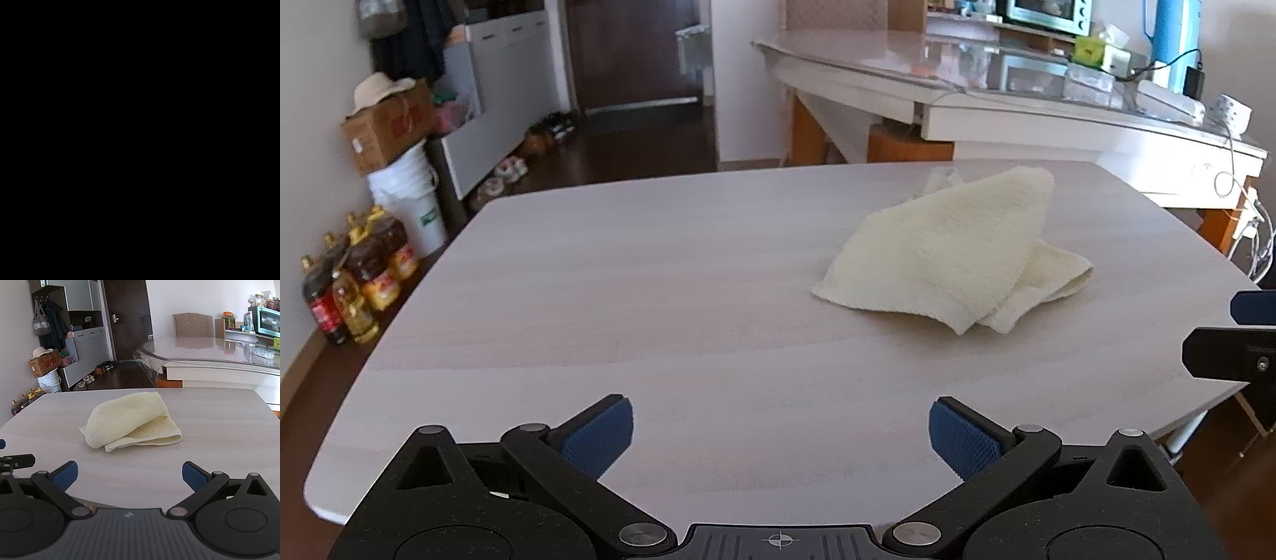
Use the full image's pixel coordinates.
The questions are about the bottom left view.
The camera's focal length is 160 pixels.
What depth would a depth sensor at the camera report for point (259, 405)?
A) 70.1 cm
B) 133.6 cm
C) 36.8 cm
C) 36.8 cm
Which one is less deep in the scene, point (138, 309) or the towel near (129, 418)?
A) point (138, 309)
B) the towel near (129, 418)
B) the towel near (129, 418)
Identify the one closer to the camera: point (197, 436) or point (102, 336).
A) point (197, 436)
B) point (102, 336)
A) point (197, 436)
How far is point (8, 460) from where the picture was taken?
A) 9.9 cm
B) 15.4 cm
B) 15.4 cm
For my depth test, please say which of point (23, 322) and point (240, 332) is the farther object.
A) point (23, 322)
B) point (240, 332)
A) point (23, 322)
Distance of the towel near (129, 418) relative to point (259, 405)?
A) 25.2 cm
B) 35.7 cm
B) 35.7 cm
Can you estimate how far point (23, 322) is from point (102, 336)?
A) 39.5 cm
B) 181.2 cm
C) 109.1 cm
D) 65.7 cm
B) 181.2 cm
